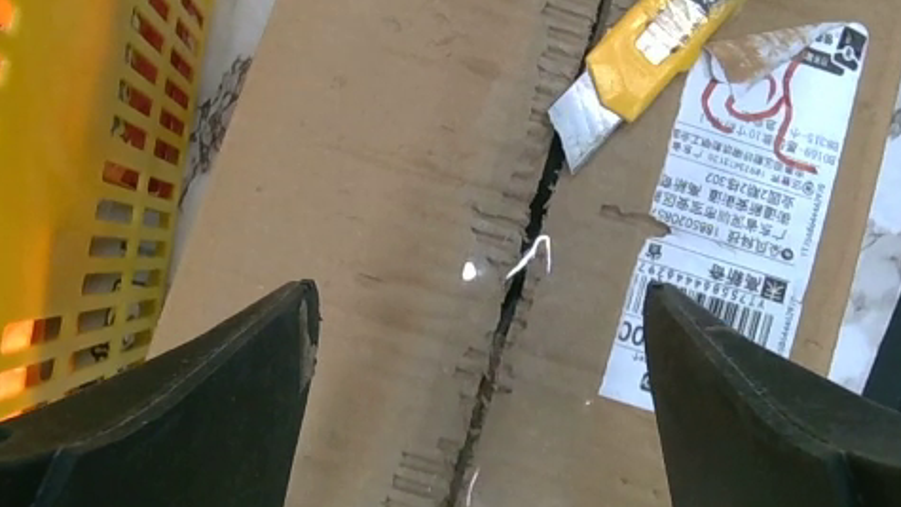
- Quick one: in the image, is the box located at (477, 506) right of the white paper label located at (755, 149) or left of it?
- left
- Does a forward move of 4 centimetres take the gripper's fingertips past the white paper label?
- no
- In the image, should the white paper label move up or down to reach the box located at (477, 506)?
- down
